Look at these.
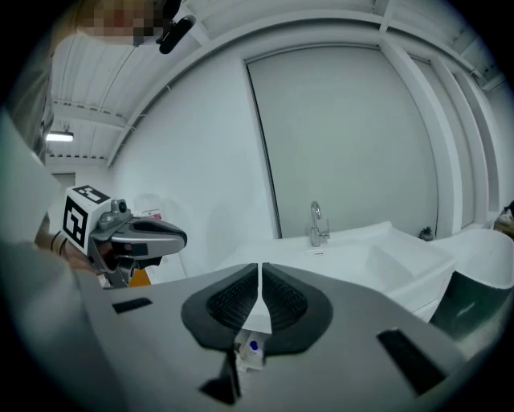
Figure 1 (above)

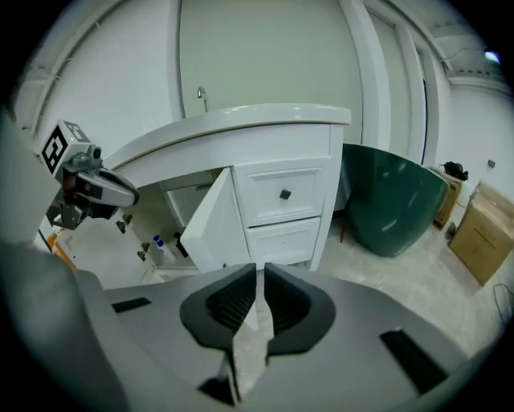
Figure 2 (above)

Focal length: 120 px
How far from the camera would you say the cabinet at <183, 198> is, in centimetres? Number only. 72
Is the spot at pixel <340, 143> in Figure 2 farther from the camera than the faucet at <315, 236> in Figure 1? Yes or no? No
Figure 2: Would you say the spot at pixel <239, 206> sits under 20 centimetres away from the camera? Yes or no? No
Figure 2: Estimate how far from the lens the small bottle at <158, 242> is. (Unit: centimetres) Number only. 49
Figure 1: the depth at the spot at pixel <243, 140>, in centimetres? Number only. 78
